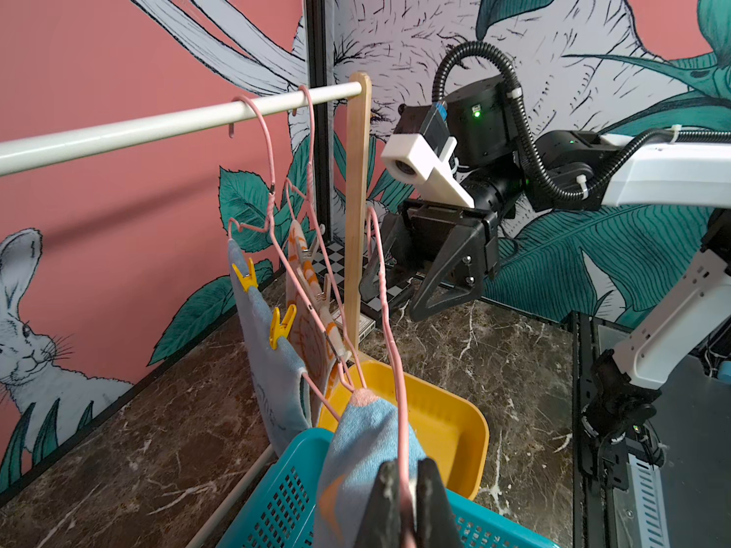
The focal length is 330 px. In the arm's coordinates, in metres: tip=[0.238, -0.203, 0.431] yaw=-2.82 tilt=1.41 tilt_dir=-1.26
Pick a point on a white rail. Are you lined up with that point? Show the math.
White rail: pixel (141, 122)
Going straight down, the gripper lands: below the image
Offset right in the image ≈ -0.167 m
Offset up in the image ≈ 0.181 m
Image right, in the arm's axes = (cos(yaw), sin(yaw)) = (cos(-2.82), sin(-2.82)) = (-0.949, -0.316)
Image up, in the arm's axes = (-sin(yaw), cos(yaw)) = (0.316, -0.949)
Move = offset right · image right + offset up · image up = -0.167 · (-0.949, -0.316) + 0.181 · (0.316, -0.949) = (0.216, -0.119) m
Goal = tip + move = (0.238, -0.203) + (0.216, -0.119) = (0.454, -0.322) m
Distance to move = √(0.216² + (-0.119)²) = 0.247 m
Lined up (within 0.02 m)? 0.247 ≥ 0.02, so no
